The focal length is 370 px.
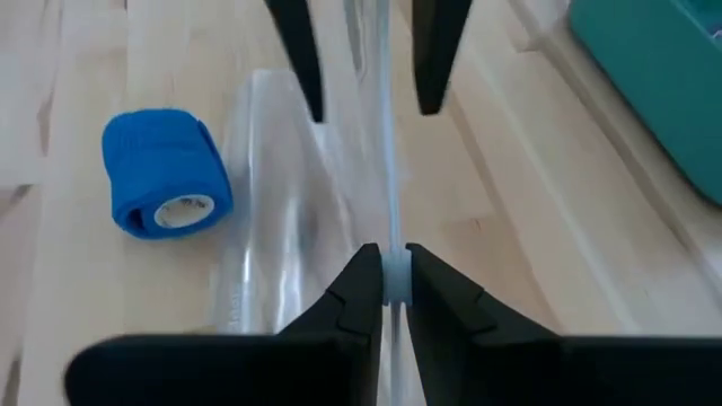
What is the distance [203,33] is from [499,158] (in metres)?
0.243

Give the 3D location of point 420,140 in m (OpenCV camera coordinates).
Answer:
(0.043, -0.043, 0.259)

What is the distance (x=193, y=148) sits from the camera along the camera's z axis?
184 mm

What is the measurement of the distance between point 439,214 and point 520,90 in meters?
0.139

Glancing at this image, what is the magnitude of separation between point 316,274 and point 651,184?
0.251 metres

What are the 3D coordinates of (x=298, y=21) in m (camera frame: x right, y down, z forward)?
(-0.018, -0.053, 0.107)

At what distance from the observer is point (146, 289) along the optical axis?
0.192m

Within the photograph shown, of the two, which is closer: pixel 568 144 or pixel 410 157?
pixel 410 157

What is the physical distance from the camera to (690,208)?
26.0cm

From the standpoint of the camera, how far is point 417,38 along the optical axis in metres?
0.127

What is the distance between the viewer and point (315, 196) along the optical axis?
228 mm

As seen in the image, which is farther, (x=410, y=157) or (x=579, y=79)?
(x=579, y=79)

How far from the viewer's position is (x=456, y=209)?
0.237 m

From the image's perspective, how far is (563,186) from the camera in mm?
255

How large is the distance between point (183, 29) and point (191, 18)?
0.045 feet

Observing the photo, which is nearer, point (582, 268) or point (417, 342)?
point (417, 342)

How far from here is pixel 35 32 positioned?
26.2cm

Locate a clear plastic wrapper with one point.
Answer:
(337,203)
